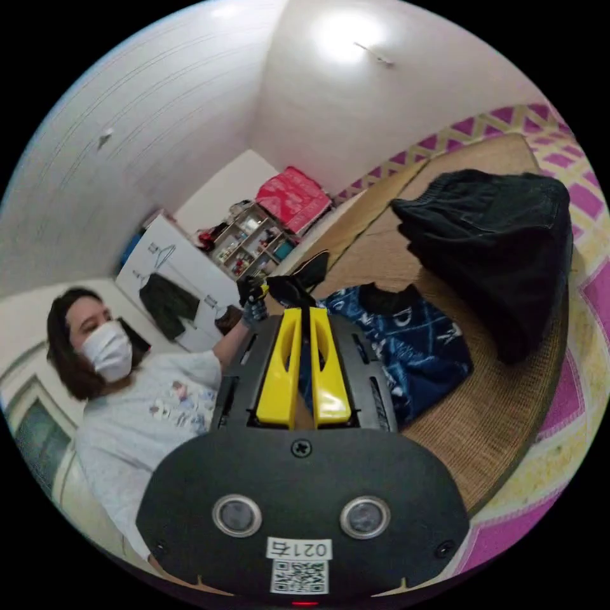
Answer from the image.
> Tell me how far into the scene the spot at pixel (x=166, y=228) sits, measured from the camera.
The camera is 195.6 centimetres from the spot at pixel (x=166, y=228).
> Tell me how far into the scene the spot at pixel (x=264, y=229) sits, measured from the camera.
The camera is 294.8 centimetres from the spot at pixel (x=264, y=229).
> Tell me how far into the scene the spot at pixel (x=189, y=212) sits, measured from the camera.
The camera is 260.4 centimetres from the spot at pixel (x=189, y=212).
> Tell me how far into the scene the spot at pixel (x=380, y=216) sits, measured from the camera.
The camera is 90.9 centimetres from the spot at pixel (x=380, y=216).
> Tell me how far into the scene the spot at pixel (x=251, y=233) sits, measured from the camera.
The camera is 283.1 centimetres from the spot at pixel (x=251, y=233).
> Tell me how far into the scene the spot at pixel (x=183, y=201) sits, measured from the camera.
The camera is 255.3 centimetres from the spot at pixel (x=183, y=201).
